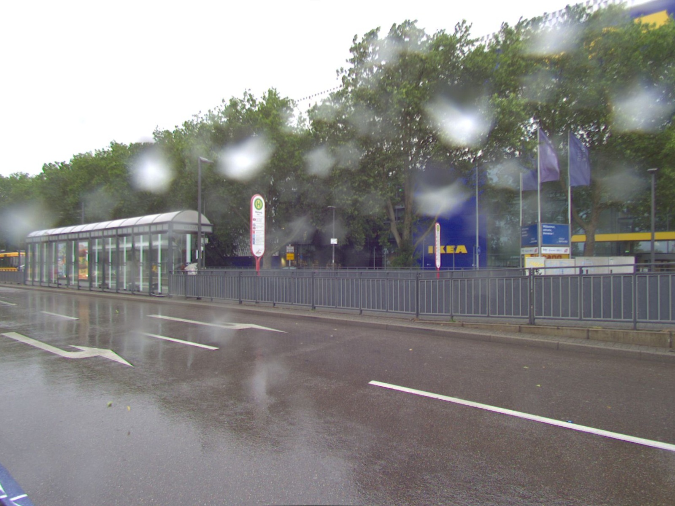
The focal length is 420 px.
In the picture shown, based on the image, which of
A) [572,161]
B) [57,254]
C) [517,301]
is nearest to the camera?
[517,301]

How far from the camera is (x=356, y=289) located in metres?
9.61

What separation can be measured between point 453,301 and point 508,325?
1058 millimetres

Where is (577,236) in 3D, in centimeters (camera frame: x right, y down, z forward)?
(2780, -181, 5015)

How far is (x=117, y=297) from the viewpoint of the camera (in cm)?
1582

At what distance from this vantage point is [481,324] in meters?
7.71

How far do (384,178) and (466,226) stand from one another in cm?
2701

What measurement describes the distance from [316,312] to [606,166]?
111 feet

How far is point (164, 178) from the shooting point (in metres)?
38.8

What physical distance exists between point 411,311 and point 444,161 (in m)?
21.1

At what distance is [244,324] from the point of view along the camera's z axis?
12.0m

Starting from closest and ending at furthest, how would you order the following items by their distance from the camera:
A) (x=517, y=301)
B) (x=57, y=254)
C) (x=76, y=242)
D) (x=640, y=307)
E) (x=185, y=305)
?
(x=640, y=307), (x=517, y=301), (x=185, y=305), (x=57, y=254), (x=76, y=242)

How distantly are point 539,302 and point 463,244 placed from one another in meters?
53.7

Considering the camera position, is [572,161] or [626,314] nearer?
[626,314]

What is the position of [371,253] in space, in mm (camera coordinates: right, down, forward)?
(5395, 35, 68603)

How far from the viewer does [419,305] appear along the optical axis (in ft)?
28.3

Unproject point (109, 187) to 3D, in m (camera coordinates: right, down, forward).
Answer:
(-30.38, -8.56, 54.61)

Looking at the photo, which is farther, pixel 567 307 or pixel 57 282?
pixel 57 282

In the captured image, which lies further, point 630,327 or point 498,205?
point 498,205

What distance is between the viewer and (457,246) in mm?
59618

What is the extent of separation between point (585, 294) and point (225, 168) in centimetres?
3818

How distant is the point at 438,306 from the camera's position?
8.43m

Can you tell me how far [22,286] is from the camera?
81.2ft
